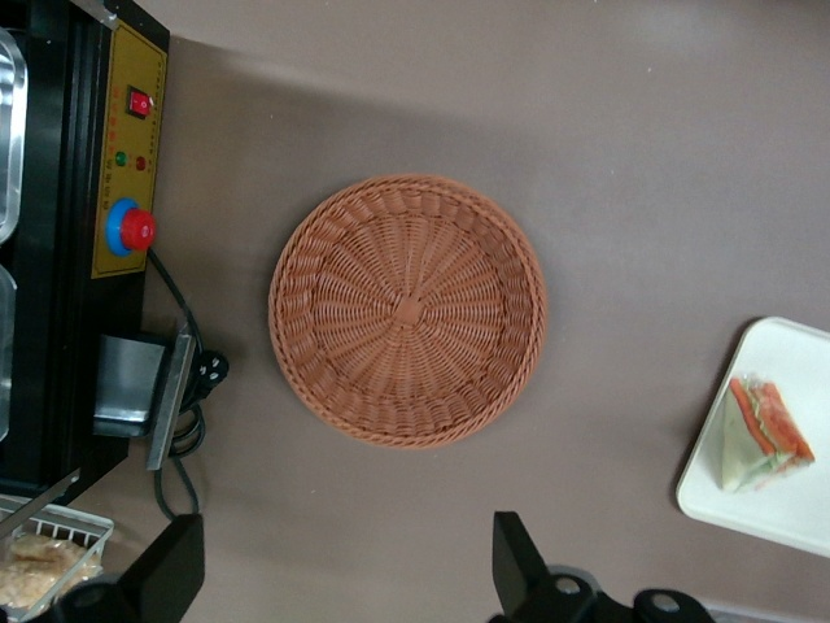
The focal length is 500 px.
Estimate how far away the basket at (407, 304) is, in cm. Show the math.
Physical size: about 28.9 cm
Edges: (270, 311), (545, 311)
Size in pixels = 545 - 270 = 275 px
Distance from the camera = focal length * physical size / size in pixels = 500 * 28.9 / 275 = 52.5 cm
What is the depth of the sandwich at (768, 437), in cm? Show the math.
Physical size: about 11.4 cm
Edges: (767, 483), (770, 383)
Size in pixels = sqrt((770 - 767)^2 + (483 - 383)^2) = 100 px
Distance from the camera = focal length * physical size / size in pixels = 500 * 11.4 / 100 = 57.0 cm
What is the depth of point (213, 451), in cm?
60.6
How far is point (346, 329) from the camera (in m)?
0.569
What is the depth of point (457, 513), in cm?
62.3
